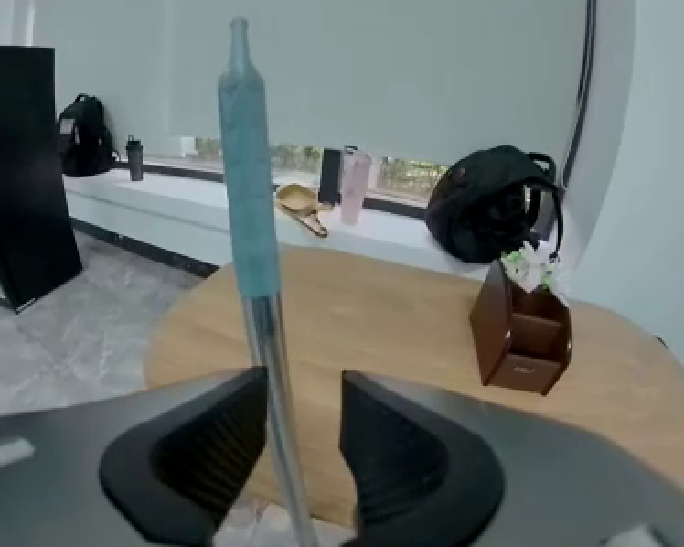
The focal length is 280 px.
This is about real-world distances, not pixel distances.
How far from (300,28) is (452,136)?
68.4 centimetres

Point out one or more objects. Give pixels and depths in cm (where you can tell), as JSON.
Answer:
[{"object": "broom", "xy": [251, 198]}, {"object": "round wooden worktop", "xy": [447, 322], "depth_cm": 46.0}]

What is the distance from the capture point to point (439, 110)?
0.849m

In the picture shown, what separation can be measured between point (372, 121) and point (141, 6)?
1321 millimetres

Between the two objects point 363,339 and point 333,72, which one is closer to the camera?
point 363,339

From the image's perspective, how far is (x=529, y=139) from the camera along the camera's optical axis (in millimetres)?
831

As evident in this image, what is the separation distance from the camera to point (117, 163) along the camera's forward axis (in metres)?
1.304

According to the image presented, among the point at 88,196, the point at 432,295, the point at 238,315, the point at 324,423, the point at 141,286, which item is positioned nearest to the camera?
the point at 324,423

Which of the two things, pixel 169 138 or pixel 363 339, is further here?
pixel 169 138

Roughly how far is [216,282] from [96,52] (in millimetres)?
1798

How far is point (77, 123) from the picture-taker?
1.002m

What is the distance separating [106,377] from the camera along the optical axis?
66.8 cm

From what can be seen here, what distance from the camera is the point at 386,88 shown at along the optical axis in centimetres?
84.4

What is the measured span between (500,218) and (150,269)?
57.76 inches

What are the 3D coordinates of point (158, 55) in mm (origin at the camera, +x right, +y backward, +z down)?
(-857, -897, -1026)

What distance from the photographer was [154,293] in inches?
41.11

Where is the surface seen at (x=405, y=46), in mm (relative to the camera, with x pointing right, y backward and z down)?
(238, -758, -759)

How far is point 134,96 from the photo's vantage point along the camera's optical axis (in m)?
1.023
